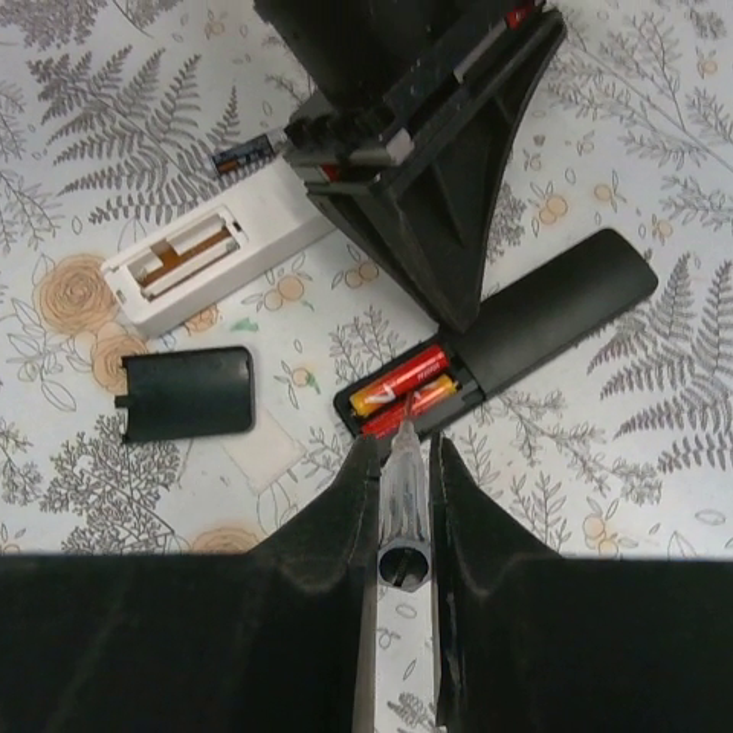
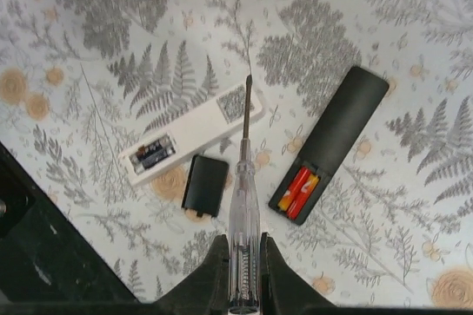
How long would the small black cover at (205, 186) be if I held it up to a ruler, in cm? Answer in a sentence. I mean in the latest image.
It's 6 cm long.
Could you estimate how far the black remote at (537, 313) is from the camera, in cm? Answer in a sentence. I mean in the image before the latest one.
The depth is 26 cm.
